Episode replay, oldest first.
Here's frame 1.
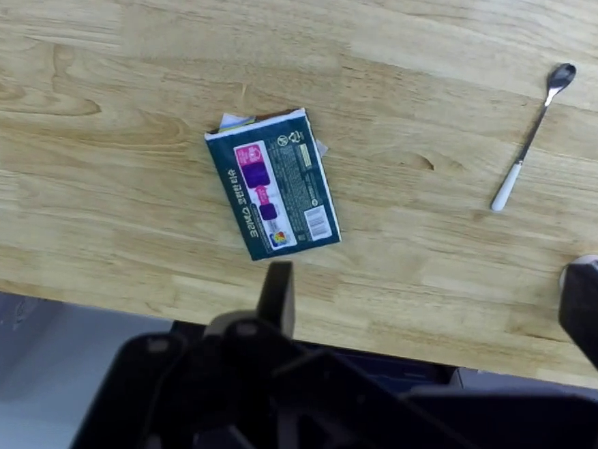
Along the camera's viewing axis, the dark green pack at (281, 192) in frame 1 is fifty-six centimetres out.
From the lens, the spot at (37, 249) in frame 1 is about sixty-five centimetres away.
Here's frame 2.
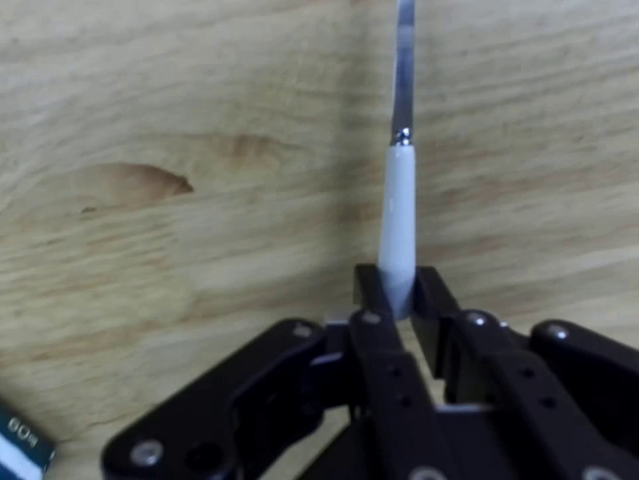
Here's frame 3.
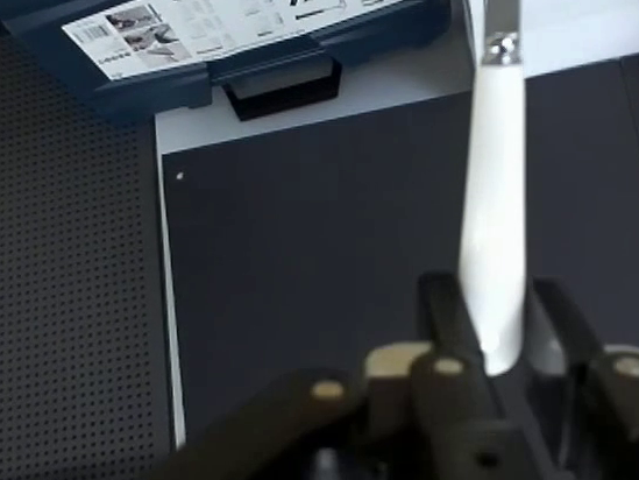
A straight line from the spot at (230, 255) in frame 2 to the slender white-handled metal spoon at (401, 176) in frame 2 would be seven centimetres long.
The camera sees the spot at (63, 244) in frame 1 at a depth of sixty-four centimetres.
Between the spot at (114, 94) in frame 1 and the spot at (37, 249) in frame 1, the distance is twenty-three centimetres.
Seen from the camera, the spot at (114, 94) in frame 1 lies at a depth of fifty-five centimetres.
